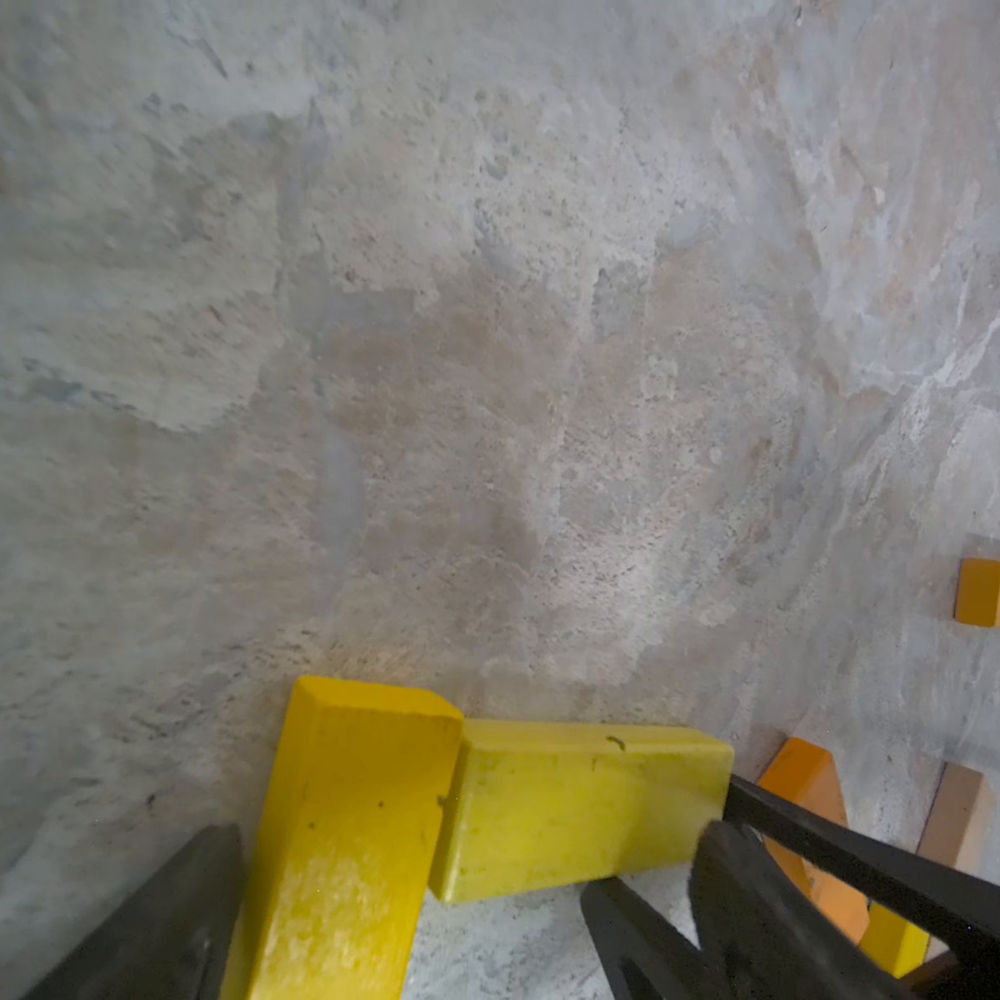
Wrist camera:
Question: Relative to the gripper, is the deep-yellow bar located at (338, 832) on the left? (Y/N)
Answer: Y

